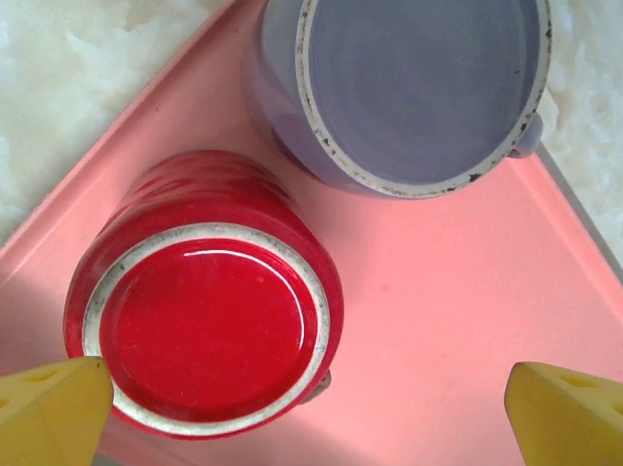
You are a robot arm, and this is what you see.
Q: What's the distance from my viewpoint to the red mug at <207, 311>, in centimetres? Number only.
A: 11.2
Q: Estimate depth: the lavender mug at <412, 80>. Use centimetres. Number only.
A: 10.4
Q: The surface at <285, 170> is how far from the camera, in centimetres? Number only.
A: 19.1
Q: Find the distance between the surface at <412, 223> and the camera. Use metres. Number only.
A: 0.215
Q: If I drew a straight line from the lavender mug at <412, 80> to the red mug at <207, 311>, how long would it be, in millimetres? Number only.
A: 84
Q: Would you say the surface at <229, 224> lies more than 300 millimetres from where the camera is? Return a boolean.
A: False
